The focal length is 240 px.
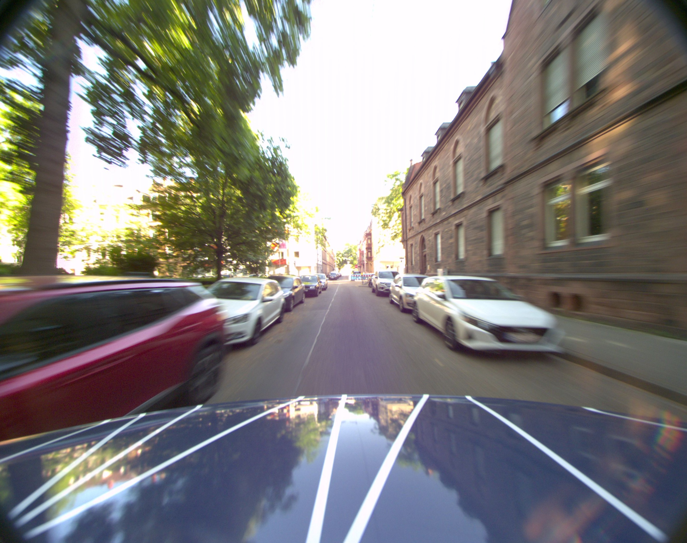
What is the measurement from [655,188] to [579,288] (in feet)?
8.21

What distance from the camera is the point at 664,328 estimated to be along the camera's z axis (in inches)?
179

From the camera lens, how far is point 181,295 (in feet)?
10.2

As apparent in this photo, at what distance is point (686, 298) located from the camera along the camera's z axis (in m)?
4.24

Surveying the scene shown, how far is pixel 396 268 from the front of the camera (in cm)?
4299

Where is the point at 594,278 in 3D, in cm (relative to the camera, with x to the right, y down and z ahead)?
(612, 11, 590)

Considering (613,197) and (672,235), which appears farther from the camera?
(613,197)

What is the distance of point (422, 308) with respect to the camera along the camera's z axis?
6420 mm

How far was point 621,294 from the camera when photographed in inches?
206

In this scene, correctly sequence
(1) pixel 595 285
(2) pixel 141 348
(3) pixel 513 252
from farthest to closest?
(3) pixel 513 252, (1) pixel 595 285, (2) pixel 141 348

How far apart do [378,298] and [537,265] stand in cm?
825

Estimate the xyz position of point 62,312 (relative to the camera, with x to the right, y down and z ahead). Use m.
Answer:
(-2.08, 0.28, 1.78)

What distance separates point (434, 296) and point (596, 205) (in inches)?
304

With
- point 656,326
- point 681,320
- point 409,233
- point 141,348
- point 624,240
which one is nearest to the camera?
point 141,348

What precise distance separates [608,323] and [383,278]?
12.0m

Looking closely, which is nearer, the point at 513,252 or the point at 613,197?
the point at 613,197

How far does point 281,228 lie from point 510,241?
12716mm

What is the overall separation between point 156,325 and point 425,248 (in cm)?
2028

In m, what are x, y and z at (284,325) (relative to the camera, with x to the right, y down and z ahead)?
(-2.00, 1.72, 8.00)

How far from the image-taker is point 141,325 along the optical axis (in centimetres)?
236

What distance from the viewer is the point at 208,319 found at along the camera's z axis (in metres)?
3.26

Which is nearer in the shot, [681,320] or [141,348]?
[141,348]

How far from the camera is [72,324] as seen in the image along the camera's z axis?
1.79 m
